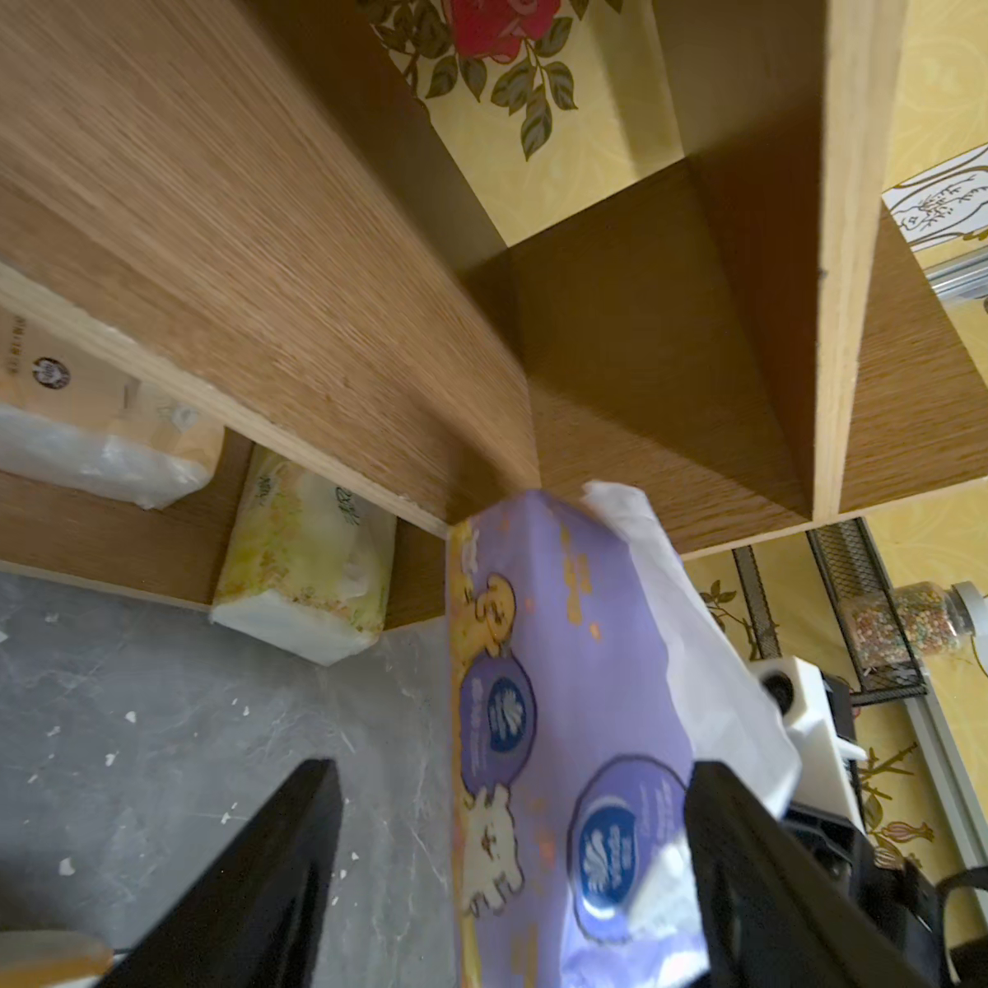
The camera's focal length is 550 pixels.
The end effector reaches the tan pack at (x=51, y=403) with its fingertips after moving 16.4 cm left, 2.1 cm up and 12.8 cm forward.
Right now, the yellow-green pack at (x=309, y=564) is 21.7 cm from the gripper tips.
